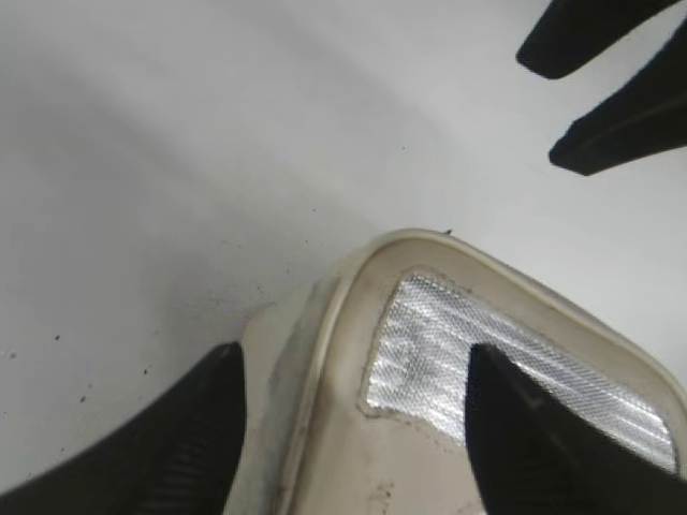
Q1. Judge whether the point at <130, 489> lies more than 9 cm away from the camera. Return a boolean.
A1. false

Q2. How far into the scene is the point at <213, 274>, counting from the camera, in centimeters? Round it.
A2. about 29 cm

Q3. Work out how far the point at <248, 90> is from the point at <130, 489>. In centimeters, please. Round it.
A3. about 29 cm

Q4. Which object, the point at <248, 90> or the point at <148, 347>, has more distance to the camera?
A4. the point at <248, 90>

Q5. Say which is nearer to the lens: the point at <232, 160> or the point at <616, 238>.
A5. the point at <232, 160>

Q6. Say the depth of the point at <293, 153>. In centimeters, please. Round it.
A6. about 32 cm

